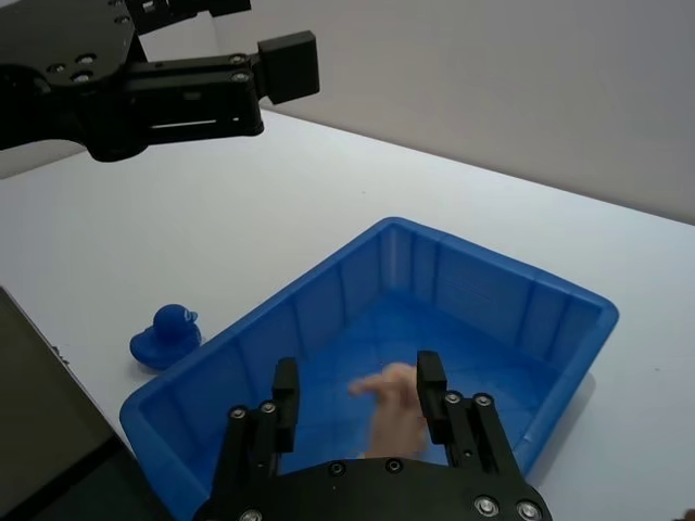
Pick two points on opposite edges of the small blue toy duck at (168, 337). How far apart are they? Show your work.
Physical size ≈ 5.3 cm
Opposite edges: (144, 364), (193, 312)
Size in the image = √((193 - 144)² + (364 - 312)²) = 71 px
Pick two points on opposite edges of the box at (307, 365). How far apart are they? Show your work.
Physical size ≈ 27.5 cm
Opposite edges: (137, 389), (615, 324)
Size in the image = √((615 - 137)² + (389 - 324)²) = 482 px
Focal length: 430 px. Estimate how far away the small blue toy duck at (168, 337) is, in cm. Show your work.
Depth = focal length × physical size / size in the image = 430 × 5.3 / 71 = 32.1 cm
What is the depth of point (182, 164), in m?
0.62
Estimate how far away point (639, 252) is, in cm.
40.6
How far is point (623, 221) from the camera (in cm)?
44.3
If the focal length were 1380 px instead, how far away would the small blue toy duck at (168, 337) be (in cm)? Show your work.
Depth = focal length × physical size / size in the image = 1380 × 5.3 / 71 = 103.0 cm
